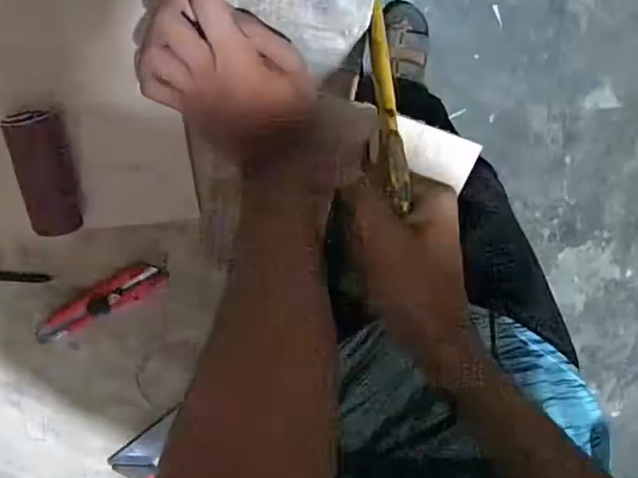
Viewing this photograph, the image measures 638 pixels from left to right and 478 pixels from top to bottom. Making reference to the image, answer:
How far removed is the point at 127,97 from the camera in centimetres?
39.8

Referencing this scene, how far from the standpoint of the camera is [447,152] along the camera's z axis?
44.8 cm

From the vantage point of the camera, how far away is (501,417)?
32.4 centimetres

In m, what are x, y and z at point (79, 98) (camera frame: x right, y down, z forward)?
(-0.189, -0.108, 0.395)

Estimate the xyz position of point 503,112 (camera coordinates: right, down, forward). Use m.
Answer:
(0.450, -0.304, 1.266)

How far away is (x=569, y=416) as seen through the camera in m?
0.478

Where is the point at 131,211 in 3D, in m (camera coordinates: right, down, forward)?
(-0.158, -0.022, 0.448)

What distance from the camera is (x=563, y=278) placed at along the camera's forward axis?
1536 mm

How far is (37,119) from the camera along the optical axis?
1.232 ft

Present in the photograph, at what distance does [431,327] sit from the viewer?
12.93 inches

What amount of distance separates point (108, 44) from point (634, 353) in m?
1.943

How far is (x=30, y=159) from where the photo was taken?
0.399 metres

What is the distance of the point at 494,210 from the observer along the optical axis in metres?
0.695
